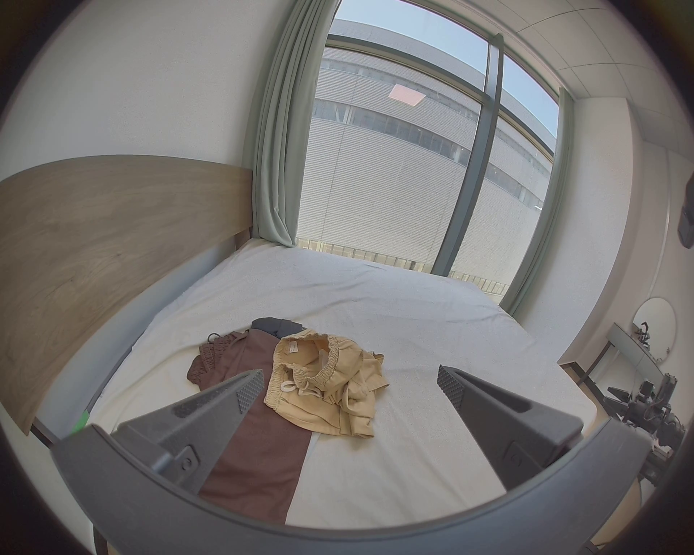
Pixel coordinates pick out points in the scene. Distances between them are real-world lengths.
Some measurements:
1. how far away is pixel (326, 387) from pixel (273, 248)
40 inches
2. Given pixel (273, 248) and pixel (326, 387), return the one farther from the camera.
pixel (273, 248)
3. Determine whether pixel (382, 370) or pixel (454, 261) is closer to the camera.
pixel (382, 370)
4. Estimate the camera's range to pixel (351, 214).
54 inches
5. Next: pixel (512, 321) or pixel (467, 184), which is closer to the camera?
pixel (512, 321)
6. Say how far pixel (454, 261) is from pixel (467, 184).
26 inches
